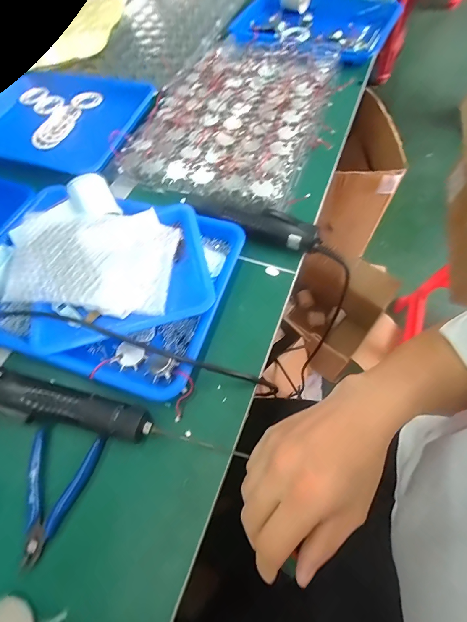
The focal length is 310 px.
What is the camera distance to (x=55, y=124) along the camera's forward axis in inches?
23.10

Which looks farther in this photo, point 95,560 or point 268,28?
point 268,28

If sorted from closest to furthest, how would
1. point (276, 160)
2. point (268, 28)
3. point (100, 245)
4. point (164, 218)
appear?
point (100, 245) < point (164, 218) < point (276, 160) < point (268, 28)

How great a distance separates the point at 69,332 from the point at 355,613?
0.644 meters

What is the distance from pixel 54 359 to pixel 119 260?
0.447ft

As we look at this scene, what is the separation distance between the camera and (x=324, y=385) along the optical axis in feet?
3.506

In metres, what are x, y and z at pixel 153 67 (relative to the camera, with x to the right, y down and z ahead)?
(-0.165, -0.500, 0.642)

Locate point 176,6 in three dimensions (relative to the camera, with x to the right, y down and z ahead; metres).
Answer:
(-0.149, -0.789, 0.811)

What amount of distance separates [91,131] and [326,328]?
956 millimetres

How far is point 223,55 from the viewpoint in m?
0.666

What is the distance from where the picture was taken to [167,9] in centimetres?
81.2

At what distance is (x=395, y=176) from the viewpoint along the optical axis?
969 millimetres

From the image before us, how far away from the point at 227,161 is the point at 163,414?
386 millimetres

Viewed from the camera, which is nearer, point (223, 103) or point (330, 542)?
point (330, 542)

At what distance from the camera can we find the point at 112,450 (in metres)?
0.326

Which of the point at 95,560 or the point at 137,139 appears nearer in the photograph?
the point at 95,560

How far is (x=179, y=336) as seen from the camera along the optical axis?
384 millimetres

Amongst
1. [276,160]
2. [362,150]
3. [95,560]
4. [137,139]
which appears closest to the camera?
[95,560]

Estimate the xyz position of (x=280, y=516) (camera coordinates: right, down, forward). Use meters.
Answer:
(0.034, 0.146, 0.223)

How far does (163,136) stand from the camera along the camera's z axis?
1.735ft

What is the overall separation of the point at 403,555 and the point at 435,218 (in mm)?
1362

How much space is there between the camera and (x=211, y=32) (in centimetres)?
69.5

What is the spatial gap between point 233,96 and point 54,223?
405 mm
